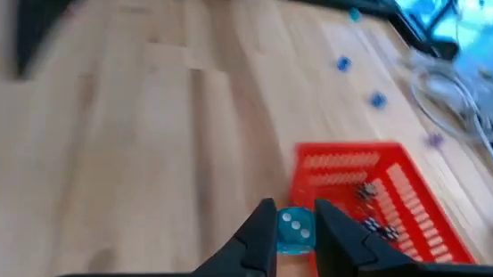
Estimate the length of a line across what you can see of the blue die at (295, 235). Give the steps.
Physical size ≈ 1.6 cm
Edges: (295, 255), (297, 207)
Size in the image = sqrt((297 - 295)^2 + (255 - 207)^2) = 48 px
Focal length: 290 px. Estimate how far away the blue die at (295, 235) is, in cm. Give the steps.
Distance = focal length * physical size / size in the image = 290 * 1.6 / 48 = 9.7 cm
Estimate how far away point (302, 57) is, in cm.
41.1
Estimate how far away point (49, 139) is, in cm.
23.0
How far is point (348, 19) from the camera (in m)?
0.532
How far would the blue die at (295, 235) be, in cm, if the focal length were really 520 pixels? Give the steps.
Distance = focal length * physical size / size in the image = 520 * 1.6 / 48 = 17.3 cm
